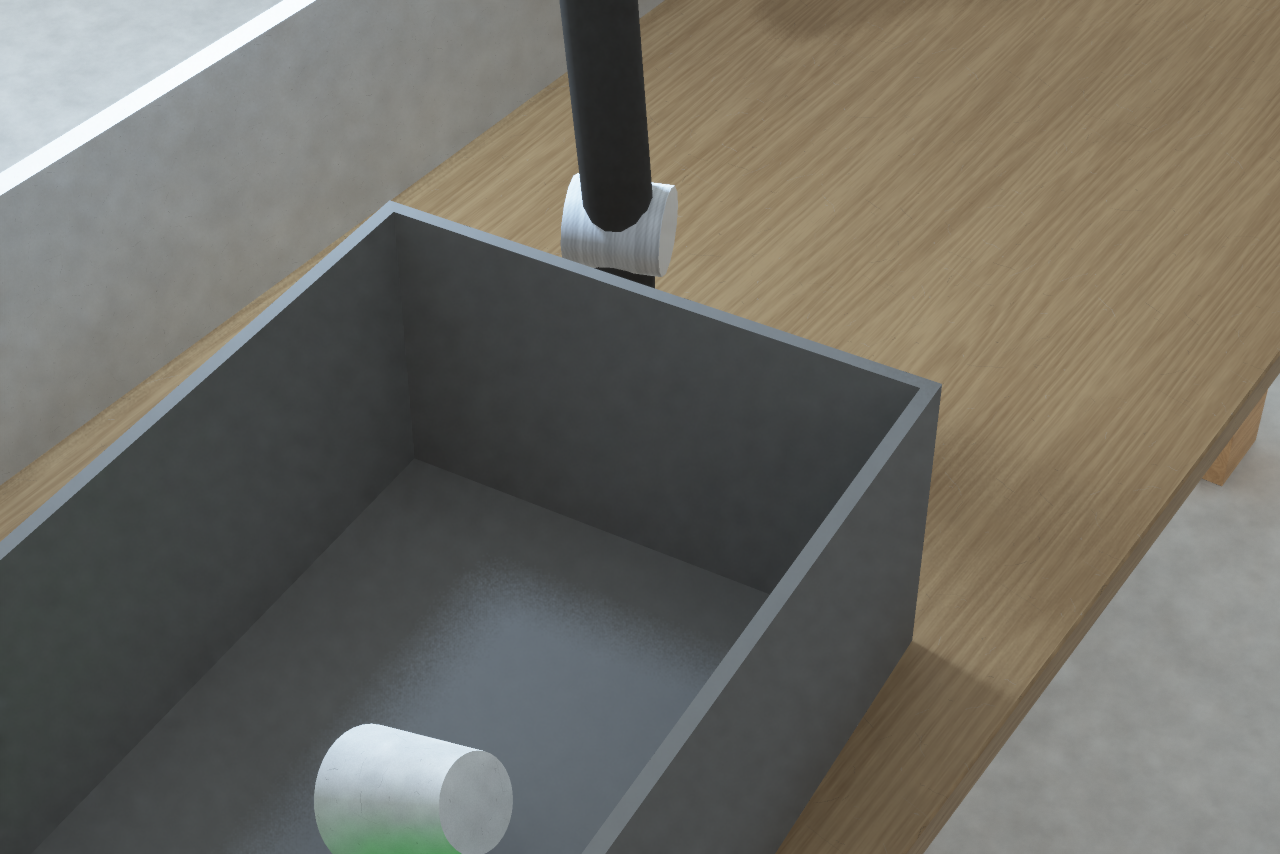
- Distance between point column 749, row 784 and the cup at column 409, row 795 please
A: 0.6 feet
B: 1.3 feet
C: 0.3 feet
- A
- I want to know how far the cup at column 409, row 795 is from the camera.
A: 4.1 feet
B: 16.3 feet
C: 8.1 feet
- A
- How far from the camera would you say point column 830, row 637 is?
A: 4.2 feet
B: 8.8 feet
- A
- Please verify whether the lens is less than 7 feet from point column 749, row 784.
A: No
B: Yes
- B
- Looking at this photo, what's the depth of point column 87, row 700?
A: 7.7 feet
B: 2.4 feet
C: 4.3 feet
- C
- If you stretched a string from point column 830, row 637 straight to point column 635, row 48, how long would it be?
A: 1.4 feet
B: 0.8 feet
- A
